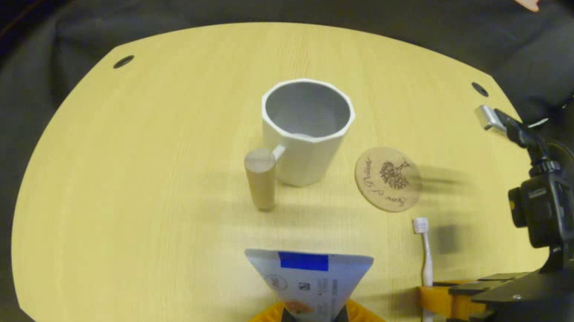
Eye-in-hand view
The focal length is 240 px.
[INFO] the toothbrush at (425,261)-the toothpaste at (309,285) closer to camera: the toothpaste
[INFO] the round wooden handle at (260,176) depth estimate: 192 mm
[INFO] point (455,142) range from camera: 365 mm
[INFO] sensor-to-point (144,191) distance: 294 mm
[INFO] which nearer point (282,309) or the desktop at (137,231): point (282,309)
